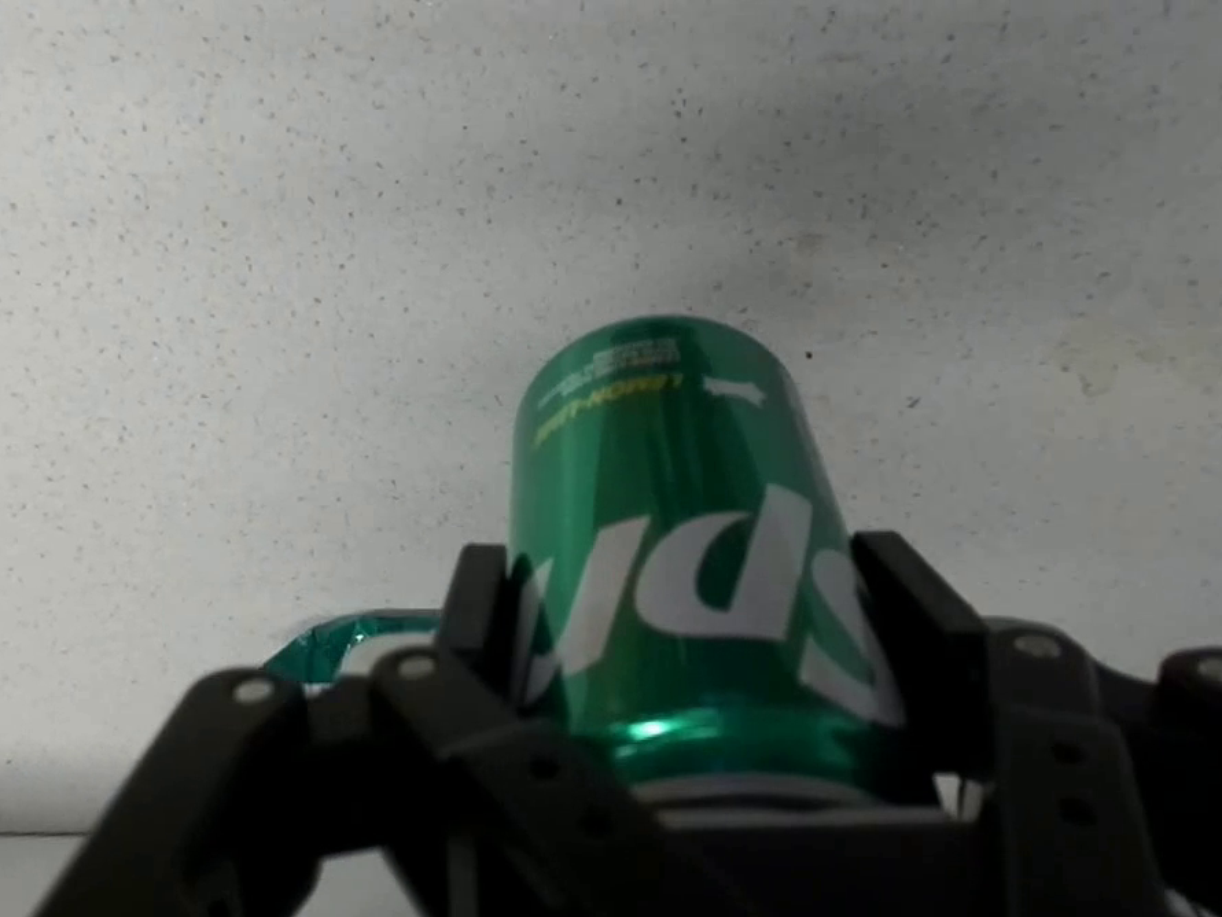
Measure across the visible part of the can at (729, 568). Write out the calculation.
True size ≈ 5.1 cm
Opposite edges: (519, 637), (844, 532)
Apparent size = √((844 - 519)² + (637 - 532)²) = 342 px
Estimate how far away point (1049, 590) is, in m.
0.518
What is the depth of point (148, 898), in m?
0.085
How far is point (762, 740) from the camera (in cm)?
11.6
